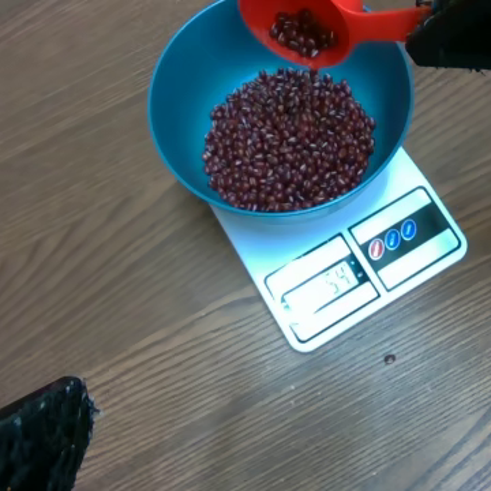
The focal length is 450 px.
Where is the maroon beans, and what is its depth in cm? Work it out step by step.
Pixel: (285, 137)
Edges: (205, 140), (374, 140)
Span in pixels = 374 - 205 = 169 px
Actual span ≈ 12.6 cm
Depth = focal length · actual span / span in pixels = 450 · 12.6 / 169 = 33.6 cm
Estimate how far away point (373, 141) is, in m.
0.321
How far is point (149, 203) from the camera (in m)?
0.372
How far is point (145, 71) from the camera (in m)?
0.412
